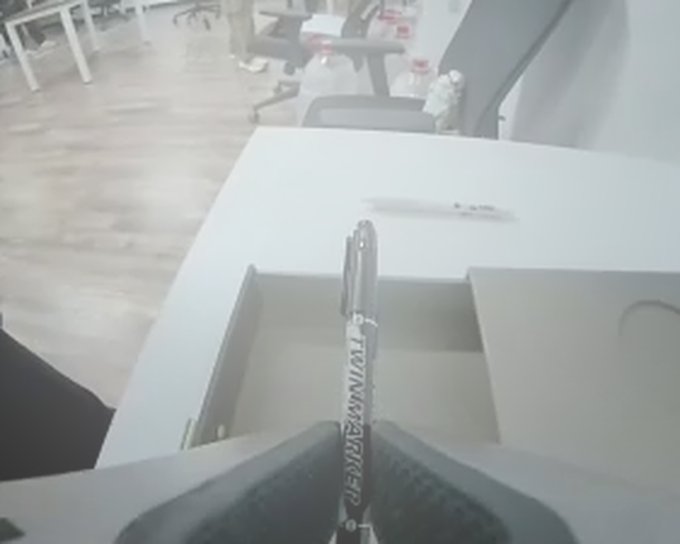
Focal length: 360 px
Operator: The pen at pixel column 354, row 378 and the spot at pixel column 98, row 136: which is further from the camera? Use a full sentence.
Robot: Of the pen at pixel column 354, row 378 and the spot at pixel column 98, row 136, the one with the larger depth is the spot at pixel column 98, row 136.
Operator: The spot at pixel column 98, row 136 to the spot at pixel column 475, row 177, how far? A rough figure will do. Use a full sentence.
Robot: Between the spot at pixel column 98, row 136 and the spot at pixel column 475, row 177, the distance is 2345 millimeters.
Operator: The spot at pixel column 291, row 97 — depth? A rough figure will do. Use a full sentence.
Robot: The estimated depth of the spot at pixel column 291, row 97 from the camera is 1963 millimeters.
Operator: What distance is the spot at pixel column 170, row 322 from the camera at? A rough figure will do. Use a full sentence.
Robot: The spot at pixel column 170, row 322 appears at a camera distance of 255 millimeters.
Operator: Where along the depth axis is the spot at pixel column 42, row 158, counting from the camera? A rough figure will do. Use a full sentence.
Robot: The spot at pixel column 42, row 158 lies at roughly 1792 millimeters from the camera.
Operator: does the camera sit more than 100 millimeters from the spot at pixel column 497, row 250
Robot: yes
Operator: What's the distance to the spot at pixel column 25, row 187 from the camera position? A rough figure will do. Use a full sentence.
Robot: Along the camera's viewing axis, the spot at pixel column 25, row 187 is 1611 millimeters out.
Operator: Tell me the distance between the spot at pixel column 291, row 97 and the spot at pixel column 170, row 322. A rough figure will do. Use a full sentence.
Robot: The spot at pixel column 291, row 97 and the spot at pixel column 170, row 322 sit about 2008 millimeters from each other.
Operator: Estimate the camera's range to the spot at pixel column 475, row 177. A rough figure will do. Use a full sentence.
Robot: The camera is separated from the spot at pixel column 475, row 177 by 361 millimeters.
